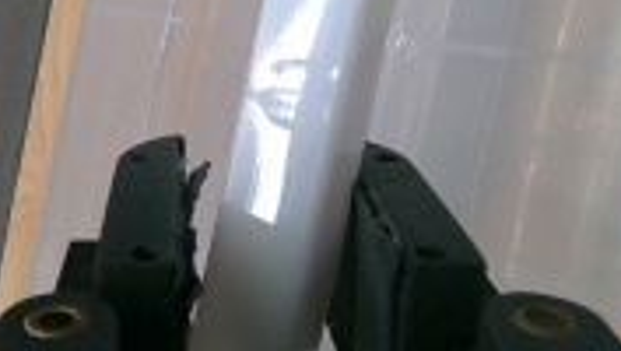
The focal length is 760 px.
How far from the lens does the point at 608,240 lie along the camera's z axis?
0.917 ft

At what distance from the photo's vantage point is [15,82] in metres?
1.485

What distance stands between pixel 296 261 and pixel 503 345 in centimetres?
2.9

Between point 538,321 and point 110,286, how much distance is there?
4.4 cm

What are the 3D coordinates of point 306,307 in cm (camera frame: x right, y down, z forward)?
(-0.1, 1.7, 9.8)

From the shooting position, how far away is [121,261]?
8.1cm

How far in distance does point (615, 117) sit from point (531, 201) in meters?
0.041

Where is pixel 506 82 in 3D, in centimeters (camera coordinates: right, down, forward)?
(7.2, -3.5, 30.1)

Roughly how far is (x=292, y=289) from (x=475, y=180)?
0.219m

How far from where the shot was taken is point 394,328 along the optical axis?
8.5cm

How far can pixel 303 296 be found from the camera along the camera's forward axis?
97 mm

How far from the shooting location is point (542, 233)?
293 mm

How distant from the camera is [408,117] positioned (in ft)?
1.047

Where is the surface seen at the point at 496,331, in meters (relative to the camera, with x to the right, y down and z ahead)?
(0.017, 0.015, 0.078)

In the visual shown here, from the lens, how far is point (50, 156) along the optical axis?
1.444 feet

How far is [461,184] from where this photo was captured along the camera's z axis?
0.308 meters
